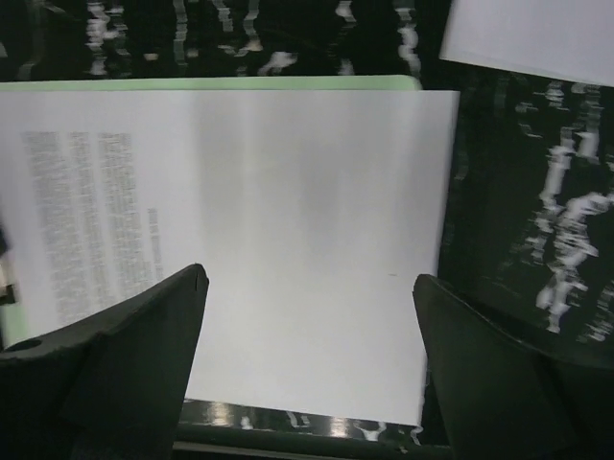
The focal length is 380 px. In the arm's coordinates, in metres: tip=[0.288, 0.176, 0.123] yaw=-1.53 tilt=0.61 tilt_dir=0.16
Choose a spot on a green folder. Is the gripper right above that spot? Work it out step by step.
Green folder: at (13, 323)
Spot straight below the gripper: (321, 220)
Gap right in the picture ≈ -0.253 m
Gap up in the picture ≈ -0.090 m
Picture right, in the arm's axes = (cos(yaw), sin(yaw)) = (cos(-1.53), sin(-1.53)) = (0.041, -0.999)
Picture up, in the arm's axes = (-sin(yaw), cos(yaw)) = (0.999, 0.041)
Move = gap right * picture right + gap up * picture up = -0.253 * (0.041, -0.999) + (-0.090) * (0.999, 0.041) = (-0.100, 0.249) m
Goal = tip + move = (0.288, 0.176) + (-0.100, 0.249) = (0.188, 0.425) m
Distance to move = sqrt((-0.100)^2 + 0.249^2) = 0.268 m
Lined up (within 0.02 m)? 0.268 >= 0.02, so no
